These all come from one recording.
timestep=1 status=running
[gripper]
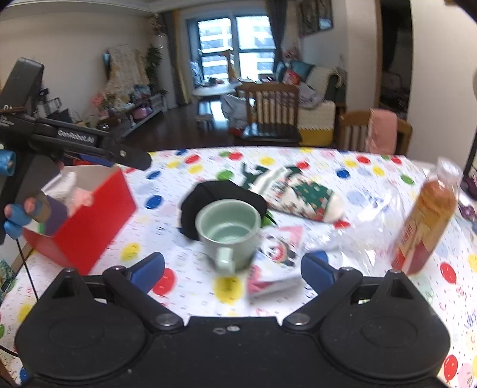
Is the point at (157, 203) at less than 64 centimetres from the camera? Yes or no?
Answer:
Yes
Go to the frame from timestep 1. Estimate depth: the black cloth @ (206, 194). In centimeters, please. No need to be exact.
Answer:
34 centimetres
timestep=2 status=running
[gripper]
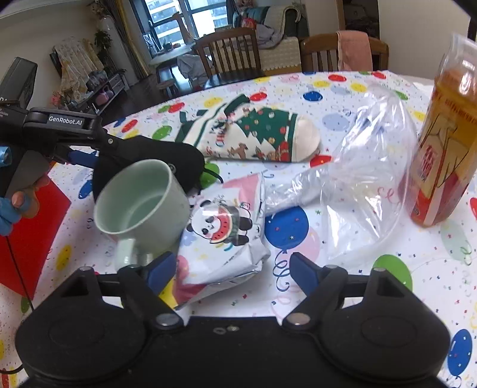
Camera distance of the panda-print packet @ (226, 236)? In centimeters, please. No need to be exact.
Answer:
18 centimetres
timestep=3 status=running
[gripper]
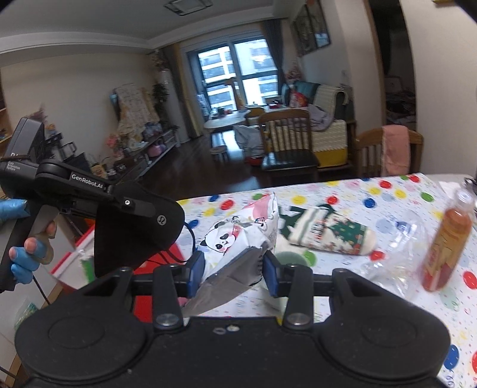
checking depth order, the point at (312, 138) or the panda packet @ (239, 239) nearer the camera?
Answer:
The panda packet @ (239, 239)
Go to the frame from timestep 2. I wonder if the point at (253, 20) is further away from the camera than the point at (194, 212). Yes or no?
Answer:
Yes
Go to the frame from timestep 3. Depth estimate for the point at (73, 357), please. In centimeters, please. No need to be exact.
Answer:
4 centimetres
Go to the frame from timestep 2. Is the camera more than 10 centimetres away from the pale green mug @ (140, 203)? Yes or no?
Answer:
Yes
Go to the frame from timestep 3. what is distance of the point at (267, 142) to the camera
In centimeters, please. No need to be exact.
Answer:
183 centimetres
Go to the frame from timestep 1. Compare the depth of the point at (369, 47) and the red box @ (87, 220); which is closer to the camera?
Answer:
The red box @ (87, 220)
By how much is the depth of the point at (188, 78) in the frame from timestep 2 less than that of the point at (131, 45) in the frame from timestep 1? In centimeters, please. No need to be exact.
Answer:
81 centimetres
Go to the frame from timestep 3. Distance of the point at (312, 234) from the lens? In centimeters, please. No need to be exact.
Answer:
43 centimetres
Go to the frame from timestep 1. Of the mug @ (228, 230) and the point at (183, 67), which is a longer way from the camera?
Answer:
The point at (183, 67)
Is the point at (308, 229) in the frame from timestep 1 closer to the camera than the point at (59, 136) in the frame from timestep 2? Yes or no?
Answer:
No
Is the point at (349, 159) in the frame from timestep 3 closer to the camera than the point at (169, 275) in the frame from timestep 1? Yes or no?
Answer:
No
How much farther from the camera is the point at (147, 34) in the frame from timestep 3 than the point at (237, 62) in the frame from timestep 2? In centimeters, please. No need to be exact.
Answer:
164 centimetres
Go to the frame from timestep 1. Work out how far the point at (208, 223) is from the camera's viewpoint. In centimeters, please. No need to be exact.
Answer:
32 centimetres
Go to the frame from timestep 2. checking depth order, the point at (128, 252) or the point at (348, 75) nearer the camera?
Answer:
The point at (128, 252)
